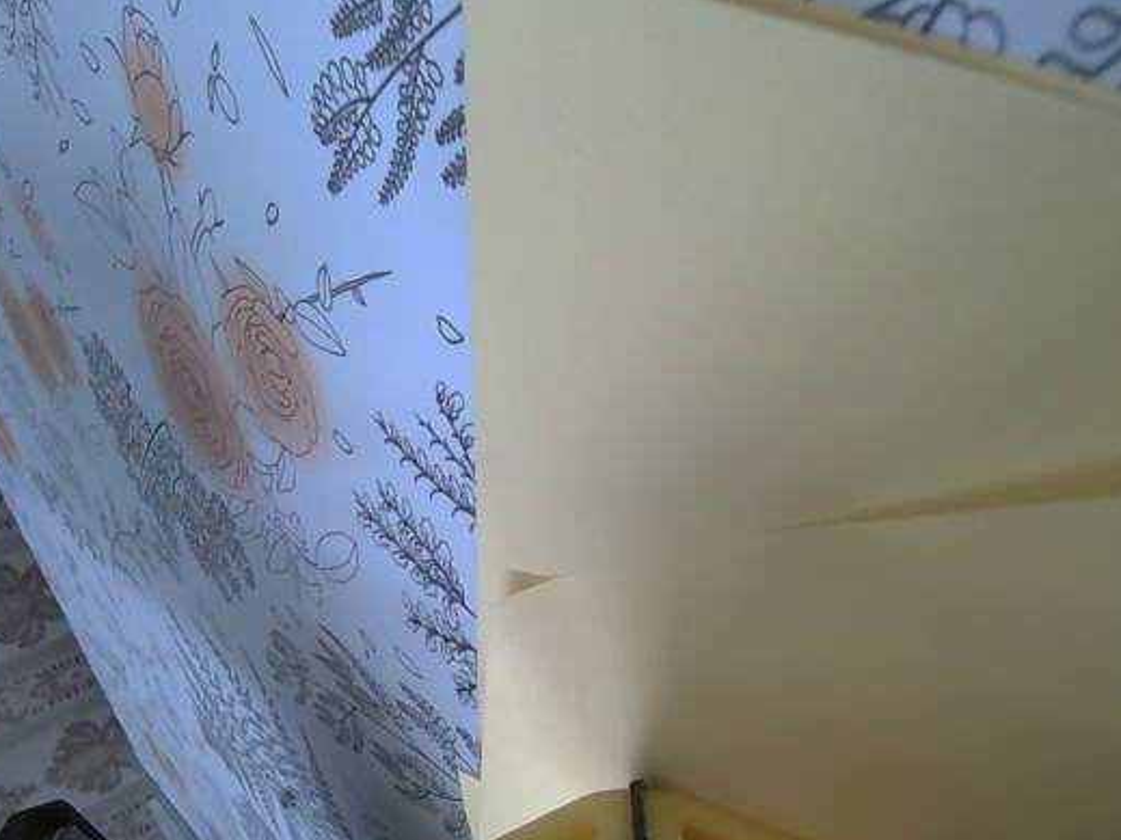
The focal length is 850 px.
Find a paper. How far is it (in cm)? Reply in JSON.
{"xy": [1046, 711], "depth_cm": 5.6}
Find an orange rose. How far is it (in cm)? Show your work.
Location: (182, 359)
Endpoints: (150, 285), (235, 486)
Size in the image = √((235 - 150)² + (486 - 285)²) = 218 px
True size ≈ 3.8 cm
Distance from the camera = focal length · true size / size in the image = 850 · 3.8 / 218 = 14.8 cm
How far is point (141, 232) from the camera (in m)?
0.140
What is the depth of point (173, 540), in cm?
21.9
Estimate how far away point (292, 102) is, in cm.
8.9
